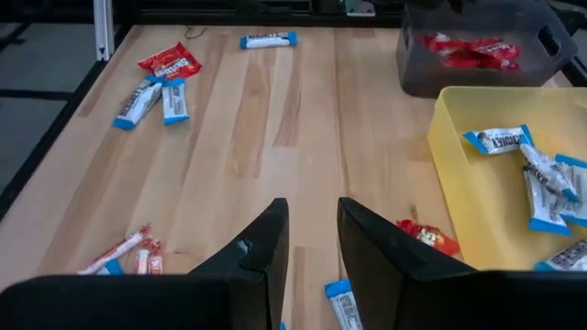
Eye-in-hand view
Imagine arms parked at each side of the frame. Which arm, left or right, would need to stretch more to reach the red packet at 425,233?
Answer:
left
Assuming x increases rightward, does the yellow bin at 496,214 have a larger x-coordinate than the image's centre pixel?
Answer:
yes
